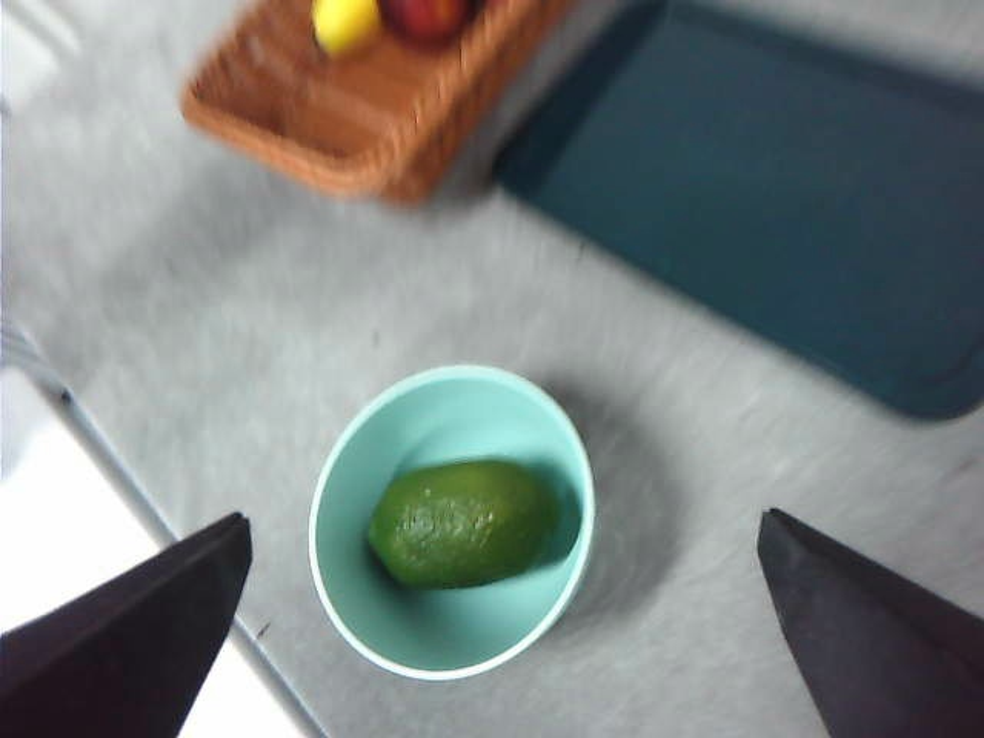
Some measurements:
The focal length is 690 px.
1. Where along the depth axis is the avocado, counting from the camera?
268 millimeters
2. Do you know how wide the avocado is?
50 millimeters
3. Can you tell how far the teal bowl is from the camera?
294 millimeters
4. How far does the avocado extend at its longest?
83 millimeters
